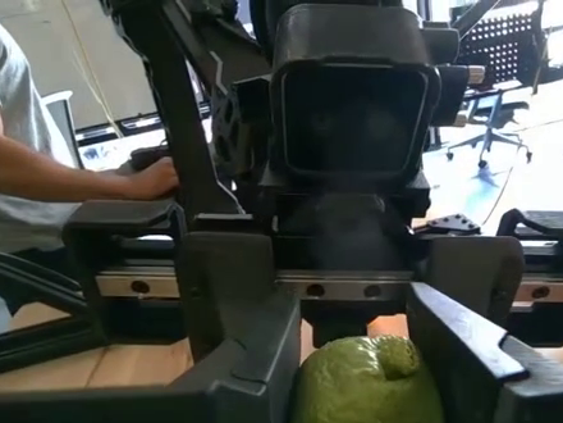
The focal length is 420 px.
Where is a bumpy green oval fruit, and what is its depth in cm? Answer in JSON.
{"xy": [366, 418], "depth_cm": 7.3}
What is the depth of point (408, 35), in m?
0.124
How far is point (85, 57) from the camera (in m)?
2.589
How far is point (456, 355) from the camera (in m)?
0.077
